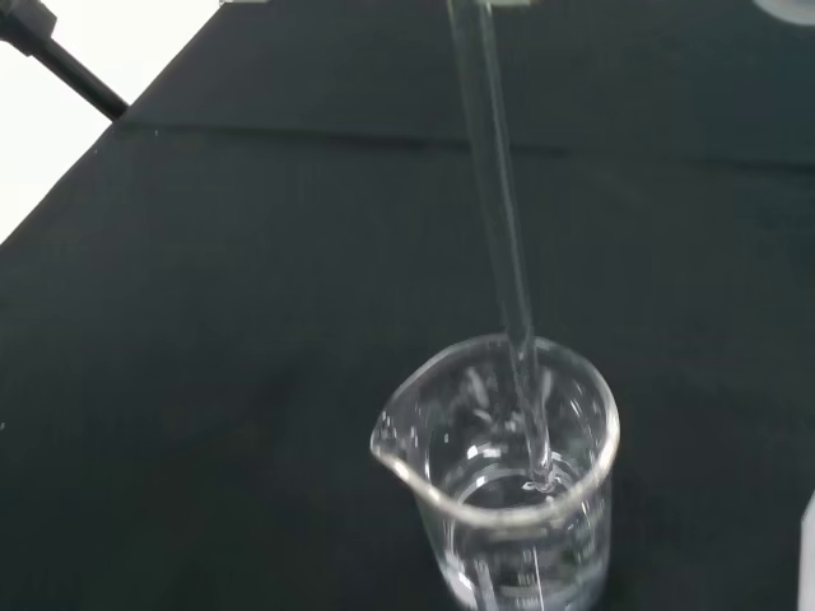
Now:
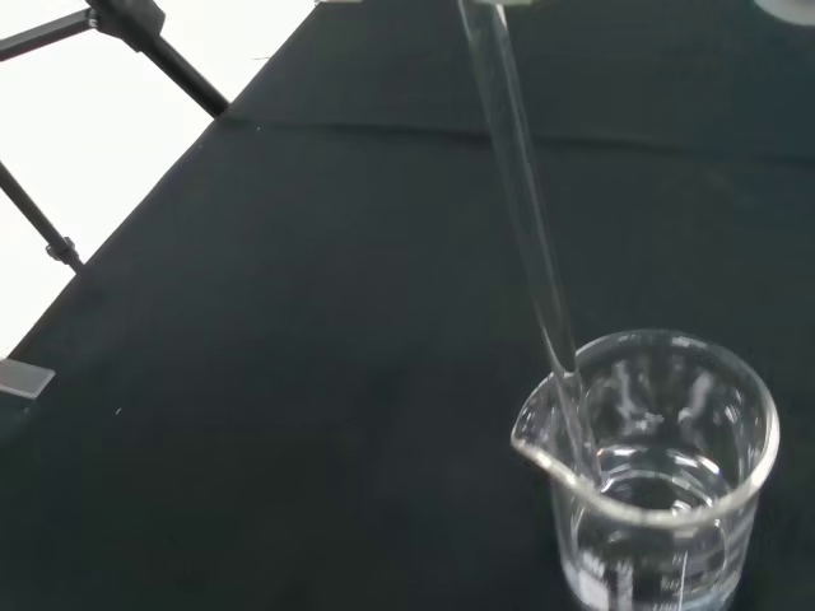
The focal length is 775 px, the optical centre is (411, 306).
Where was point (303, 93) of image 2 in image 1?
[203, 96]
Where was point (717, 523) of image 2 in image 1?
[561, 518]
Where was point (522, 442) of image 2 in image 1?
[378, 450]
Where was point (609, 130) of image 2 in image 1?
[501, 131]
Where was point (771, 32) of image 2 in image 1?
[657, 32]
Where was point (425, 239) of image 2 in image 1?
[322, 243]
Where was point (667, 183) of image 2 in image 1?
[555, 183]
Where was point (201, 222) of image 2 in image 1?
[96, 230]
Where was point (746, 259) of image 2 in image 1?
[625, 255]
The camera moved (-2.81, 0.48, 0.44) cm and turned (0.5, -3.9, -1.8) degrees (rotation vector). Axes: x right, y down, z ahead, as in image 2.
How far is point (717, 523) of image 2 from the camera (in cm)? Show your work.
Same point in image 1: (561, 518)
Lens distortion: small
Corrected for the turn = (561, 518) rotated by (-0.5, 3.9, 1.8) degrees = (610, 534)
Parallax in x = 610 - 717 = -107 px
Pixels from centre = 610 - 411 = 199 px
Depth = (focal length · move right - pixels from centre · move ahead) / parallax = (775 · (-2.81) - 199 · 0.44) / (-107) = (-2177.75 - 87.56) / (-107) = -2265.31 / (-107) = 21.2 cm
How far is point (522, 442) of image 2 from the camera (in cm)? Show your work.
Same point in image 1: (378, 450)
Lens distortion: small
Corrected for the turn = (378, 450) rotated by (-0.5, 3.9, 1.8) degrees = (426, 457)
Parallax in x = 426 - 522 = -96 px
Pixels from centre = 426 - 411 = 15 px
Depth = (focal length · move right - pixels from centre · move ahead) / parallax = (775 · (-2.81) - 15 · 0.44) / (-96) = (-2177.75 - 6.6) / (-96) = -2184.35 / (-96) = 22.8 cm
